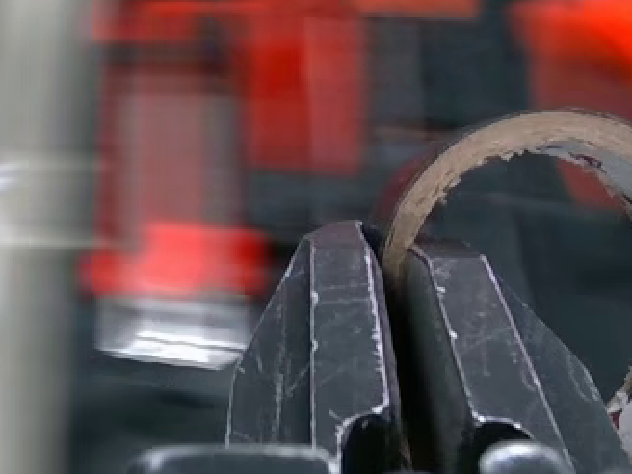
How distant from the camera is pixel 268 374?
0.070 metres

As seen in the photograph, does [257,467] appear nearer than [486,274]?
Yes

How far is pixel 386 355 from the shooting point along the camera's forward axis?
6.7 cm

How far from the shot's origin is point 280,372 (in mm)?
69

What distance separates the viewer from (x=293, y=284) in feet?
0.265

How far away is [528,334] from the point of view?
0.071 meters

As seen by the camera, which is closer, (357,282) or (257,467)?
(257,467)

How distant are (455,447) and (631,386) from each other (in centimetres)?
5.9

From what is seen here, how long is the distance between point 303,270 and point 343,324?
0.013 metres

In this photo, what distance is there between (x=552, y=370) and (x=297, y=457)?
0.083 feet

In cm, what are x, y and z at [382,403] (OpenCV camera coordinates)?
(0.5, 1.4, 6.2)

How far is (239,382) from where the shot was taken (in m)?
0.072

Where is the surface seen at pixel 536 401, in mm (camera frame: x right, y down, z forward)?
(18, 14, 63)

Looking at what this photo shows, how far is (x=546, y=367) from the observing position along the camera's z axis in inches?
2.63

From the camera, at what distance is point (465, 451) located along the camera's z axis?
0.198 feet

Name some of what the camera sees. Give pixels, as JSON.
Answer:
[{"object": "brown cardboard core", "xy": [625, 278]}]
